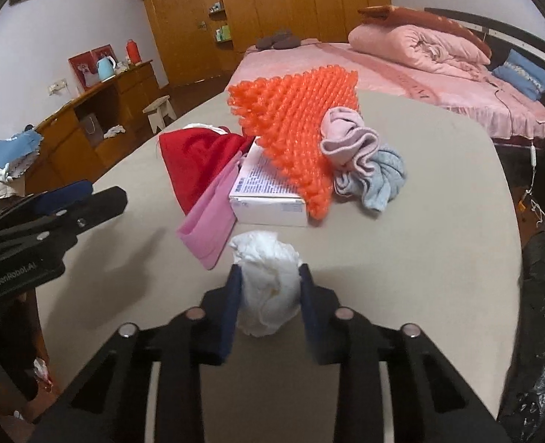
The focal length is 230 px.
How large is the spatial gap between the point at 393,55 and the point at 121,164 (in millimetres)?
1131

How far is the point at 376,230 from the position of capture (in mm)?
158

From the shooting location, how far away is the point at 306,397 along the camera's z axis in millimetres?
94

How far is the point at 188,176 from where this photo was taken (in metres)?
0.168

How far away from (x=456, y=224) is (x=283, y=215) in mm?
150

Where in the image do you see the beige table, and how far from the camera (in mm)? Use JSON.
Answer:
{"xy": [436, 203], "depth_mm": 163}

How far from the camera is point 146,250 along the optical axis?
7.03 inches

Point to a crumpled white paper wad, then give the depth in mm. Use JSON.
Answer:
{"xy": [266, 281], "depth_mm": 106}

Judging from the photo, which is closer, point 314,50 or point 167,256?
point 167,256

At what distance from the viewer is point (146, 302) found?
144mm

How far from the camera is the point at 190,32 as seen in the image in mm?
2362

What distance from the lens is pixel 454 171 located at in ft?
0.605

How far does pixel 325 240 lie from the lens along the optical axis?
0.161 metres

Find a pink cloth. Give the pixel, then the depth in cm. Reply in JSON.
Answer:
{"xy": [209, 222], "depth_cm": 14.6}

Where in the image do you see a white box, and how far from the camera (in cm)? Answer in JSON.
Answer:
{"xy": [264, 196], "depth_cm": 15.6}

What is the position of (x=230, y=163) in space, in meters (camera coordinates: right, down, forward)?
(-0.034, -0.047, 0.176)

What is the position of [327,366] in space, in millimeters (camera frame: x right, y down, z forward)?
(30, 80, 104)

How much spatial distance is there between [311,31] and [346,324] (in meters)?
3.316

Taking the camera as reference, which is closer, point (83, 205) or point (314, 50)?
point (83, 205)

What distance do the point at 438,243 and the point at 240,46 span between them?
3256mm

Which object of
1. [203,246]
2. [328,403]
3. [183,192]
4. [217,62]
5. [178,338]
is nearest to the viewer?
[178,338]

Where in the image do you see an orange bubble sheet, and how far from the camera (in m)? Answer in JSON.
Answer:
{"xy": [299, 122], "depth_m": 0.142}

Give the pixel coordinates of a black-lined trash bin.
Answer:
(539, 307)
